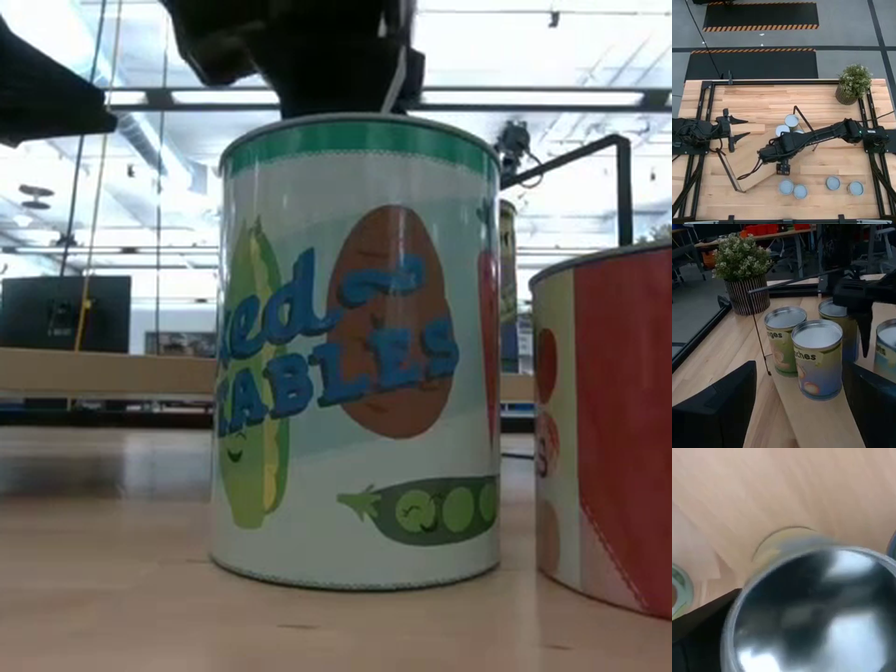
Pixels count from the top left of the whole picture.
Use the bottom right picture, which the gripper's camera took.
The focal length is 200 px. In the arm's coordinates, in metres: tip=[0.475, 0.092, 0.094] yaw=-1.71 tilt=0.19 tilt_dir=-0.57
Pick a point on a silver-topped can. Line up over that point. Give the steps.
Silver-topped can: pixel (825, 610)
Going straight down, the gripper lands at: (818, 595)
Error right in the image ≈ -0.003 m
Error up in the image ≈ 0.008 m (measured parallel to the ground, though from here the point appears below the landing spot)
Image right, in the arm's axes = (cos(yaw), sin(yaw)) = (cos(-1.71), sin(-1.71)) = (-0.139, -0.990)
Image up, in the arm's axes = (-sin(yaw), cos(yaw)) = (0.990, -0.139)
Move = error right × image right + error up × image up = -0.003 × (-0.139, -0.990) + 0.008 × (0.990, -0.139) = (0.008, 0.002) m
Goal = tip + move = (0.475, 0.092) + (0.008, 0.002) = (0.483, 0.094) m
Distance to move = √(0.008² + 0.002²) = 0.008 m
Lined up before the move (within 0.02 m)? 0.008 < 0.02, so yes
